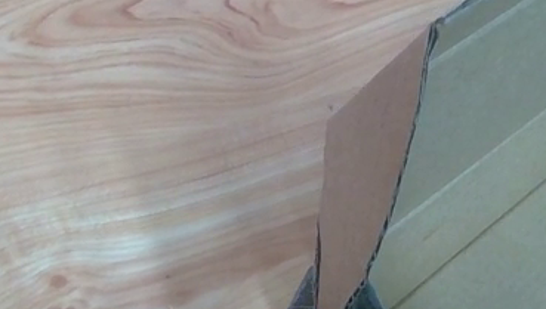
distance camera to pixel (252, 280) ... 9.4 in
dist pixel (24, 244) to pixel (119, 148) ... 1.9 in
real distance pixel (150, 27) to pixel (252, 280) ... 4.3 in
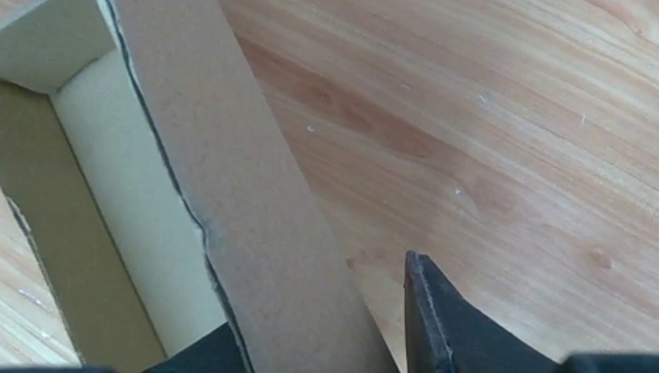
distance camera to pixel (33, 70) ... 10.4 in
dist pixel (33, 70) to pixel (337, 78) ... 5.2 in
real distance pixel (118, 238) to pixel (15, 267) ... 2.2 in
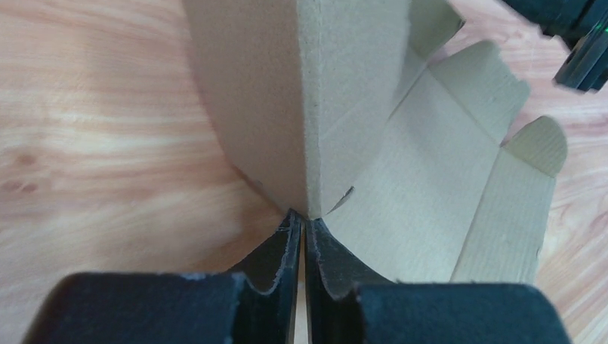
distance camera to pixel (521, 96) ... 10.5 in
dist pixel (208, 230) to pixel (265, 265) ... 2.7 in
real distance pixel (521, 96) to pixel (193, 90) ... 10.1 in
